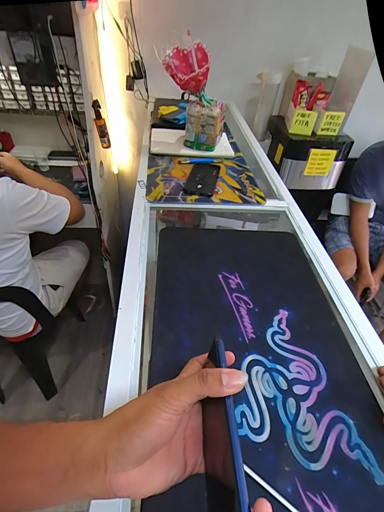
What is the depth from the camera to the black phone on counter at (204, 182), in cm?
76.3
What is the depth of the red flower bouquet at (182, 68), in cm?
75.6
